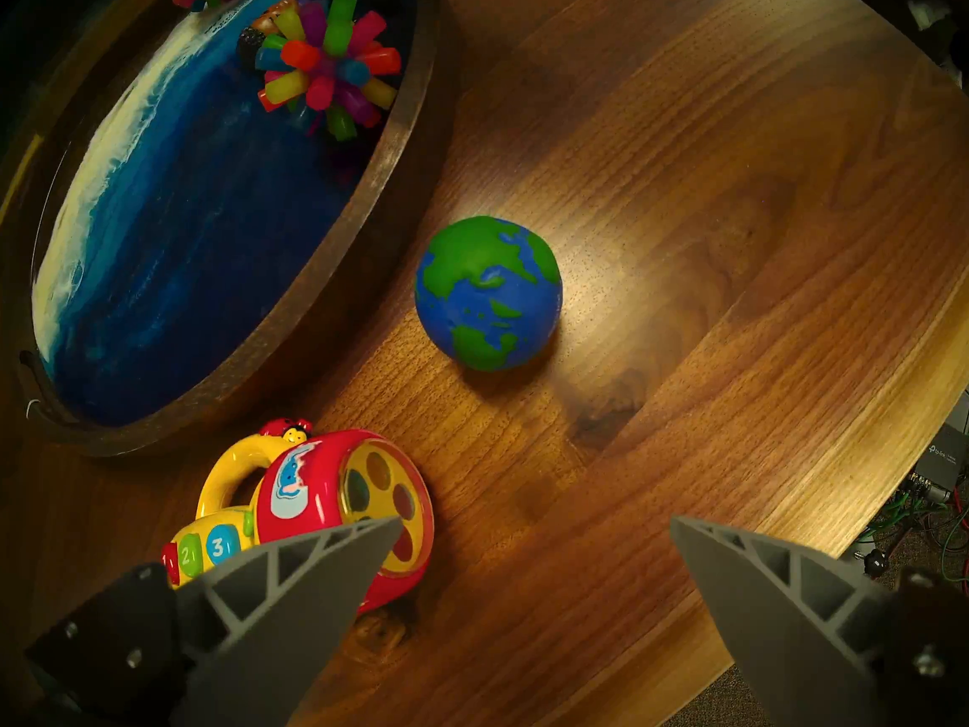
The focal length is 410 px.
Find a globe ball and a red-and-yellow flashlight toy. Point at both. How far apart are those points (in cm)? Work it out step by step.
Globe ball: at (489, 294), depth: about 14.9 cm
Red-and-yellow flashlight toy: at (322, 507), depth: about 13.9 cm
Difference across the image: about 9.7 cm
Depth difference = 14.9 - 13.9 = 1.0 cm
Distance = sqrt(difference across the image^2 + depth difference^2) = sqrt(9.7^2 + 1.0^2) = 9.8 cm
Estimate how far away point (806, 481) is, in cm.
19.7
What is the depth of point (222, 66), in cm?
21.8
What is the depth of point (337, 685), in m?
0.22
